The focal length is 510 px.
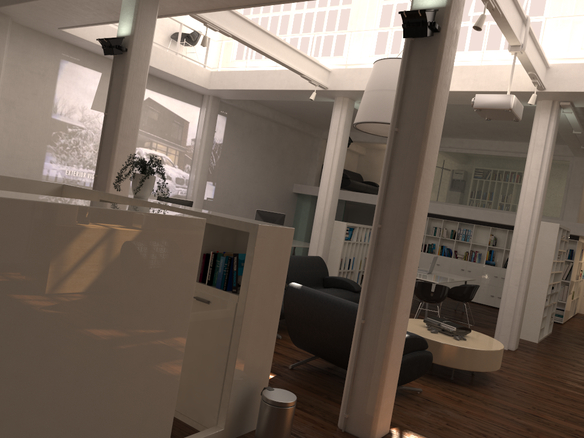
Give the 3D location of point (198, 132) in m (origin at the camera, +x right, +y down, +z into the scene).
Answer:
(-2.86, -2.65, 15.50)

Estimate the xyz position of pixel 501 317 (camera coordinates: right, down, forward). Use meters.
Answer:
(4.22, 1.99, 10.20)

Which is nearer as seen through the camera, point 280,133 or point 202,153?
point 202,153

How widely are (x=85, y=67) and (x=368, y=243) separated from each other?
8771 millimetres

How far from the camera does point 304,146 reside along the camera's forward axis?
2029 cm

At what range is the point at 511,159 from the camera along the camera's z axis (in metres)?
16.5

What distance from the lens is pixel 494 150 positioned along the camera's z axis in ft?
54.8

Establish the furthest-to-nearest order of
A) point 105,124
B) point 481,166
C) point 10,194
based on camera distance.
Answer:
point 481,166 > point 105,124 > point 10,194

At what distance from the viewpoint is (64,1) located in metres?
8.95

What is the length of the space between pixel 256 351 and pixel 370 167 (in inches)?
779

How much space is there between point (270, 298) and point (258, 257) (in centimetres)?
46

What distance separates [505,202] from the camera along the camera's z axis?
16.5 meters

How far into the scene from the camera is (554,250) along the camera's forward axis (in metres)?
11.2

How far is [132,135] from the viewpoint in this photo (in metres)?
7.73

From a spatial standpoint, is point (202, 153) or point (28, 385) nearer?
point (28, 385)

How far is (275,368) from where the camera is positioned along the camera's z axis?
6.54 m

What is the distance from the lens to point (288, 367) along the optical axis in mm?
6637

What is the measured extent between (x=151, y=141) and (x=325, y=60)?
5332 mm

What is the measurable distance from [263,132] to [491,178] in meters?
7.95

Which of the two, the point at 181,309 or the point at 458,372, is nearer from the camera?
the point at 181,309

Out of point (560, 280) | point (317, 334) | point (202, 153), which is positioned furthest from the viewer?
point (202, 153)

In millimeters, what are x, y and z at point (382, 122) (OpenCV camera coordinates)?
(1440, -1521, 8004)

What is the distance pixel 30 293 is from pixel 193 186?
12.9m
